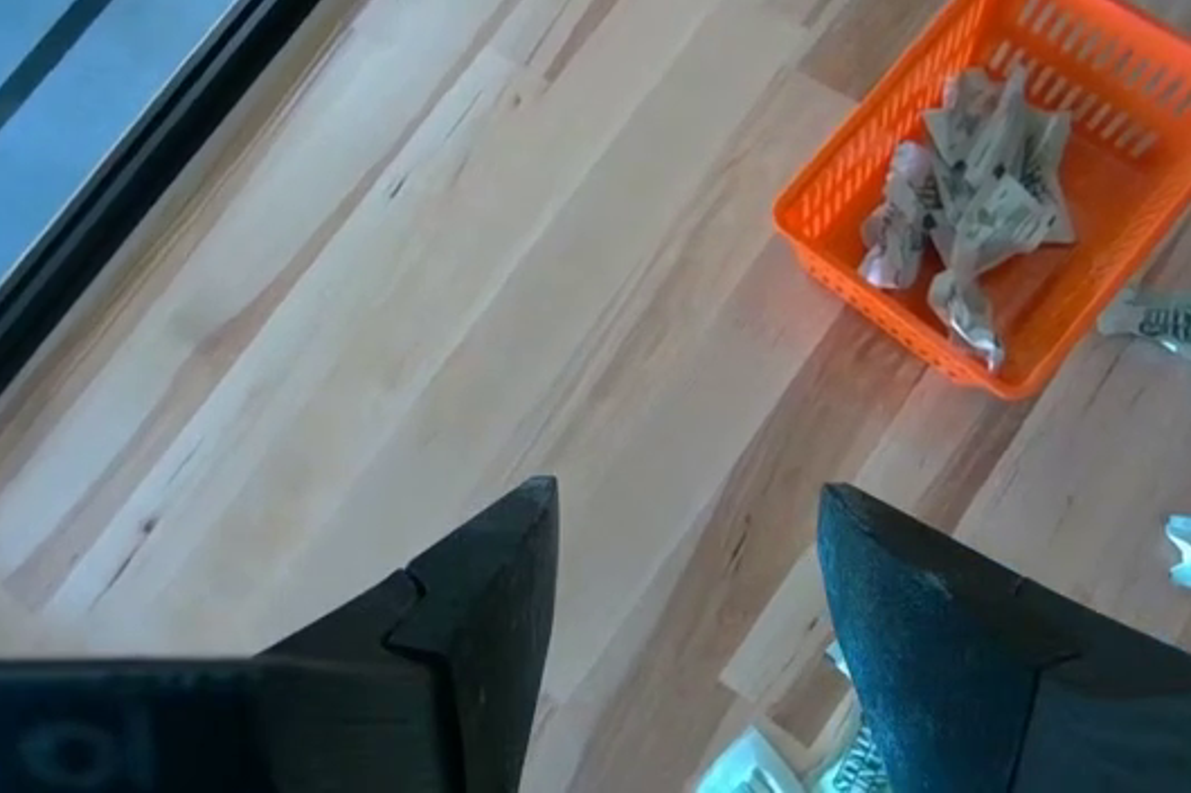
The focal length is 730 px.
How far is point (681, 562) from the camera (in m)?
0.308
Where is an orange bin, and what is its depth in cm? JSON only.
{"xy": [1165, 104], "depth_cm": 28.7}
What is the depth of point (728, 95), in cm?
35.0
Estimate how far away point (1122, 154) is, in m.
0.314
